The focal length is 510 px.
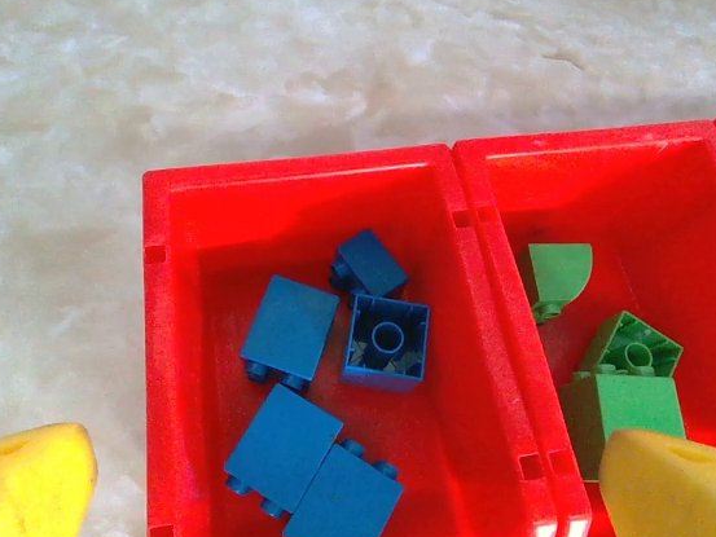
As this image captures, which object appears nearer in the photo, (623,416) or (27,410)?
(623,416)

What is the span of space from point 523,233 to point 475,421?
0.12 m

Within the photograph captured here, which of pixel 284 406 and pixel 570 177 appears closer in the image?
pixel 284 406

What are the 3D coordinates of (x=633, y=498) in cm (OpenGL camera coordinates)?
(4.6, -3.9, -8.6)

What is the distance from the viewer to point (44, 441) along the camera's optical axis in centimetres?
8.0

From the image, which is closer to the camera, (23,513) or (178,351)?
(23,513)

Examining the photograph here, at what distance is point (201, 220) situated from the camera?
206 millimetres

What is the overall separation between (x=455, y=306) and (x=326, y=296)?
0.06m

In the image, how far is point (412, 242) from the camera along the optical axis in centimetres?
23.0

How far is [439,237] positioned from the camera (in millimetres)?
204

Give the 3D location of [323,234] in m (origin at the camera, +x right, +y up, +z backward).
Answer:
(-0.016, 0.016, -0.236)

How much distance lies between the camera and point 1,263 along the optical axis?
24.8 centimetres

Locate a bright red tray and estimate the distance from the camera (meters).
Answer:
(172,342), 0.164 meters

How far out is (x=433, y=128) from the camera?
1.003 feet

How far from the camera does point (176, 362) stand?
164mm

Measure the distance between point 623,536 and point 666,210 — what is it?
0.20m

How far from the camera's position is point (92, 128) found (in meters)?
0.28

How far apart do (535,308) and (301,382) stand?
0.11m
